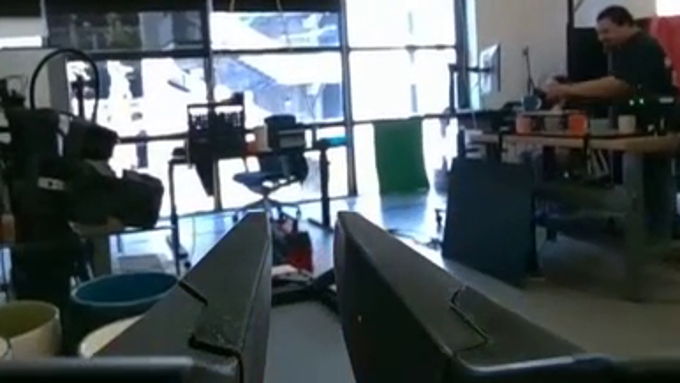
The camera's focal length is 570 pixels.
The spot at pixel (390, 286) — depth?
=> 78 millimeters or so.
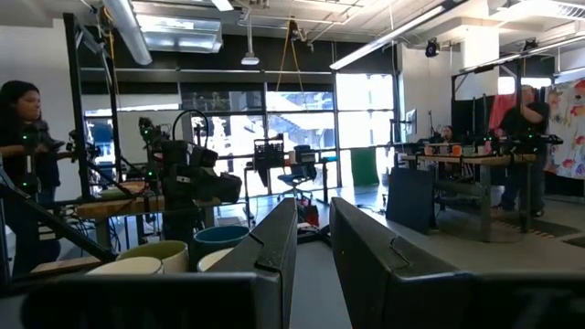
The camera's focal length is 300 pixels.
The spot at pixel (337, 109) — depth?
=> 4903 millimeters or so.
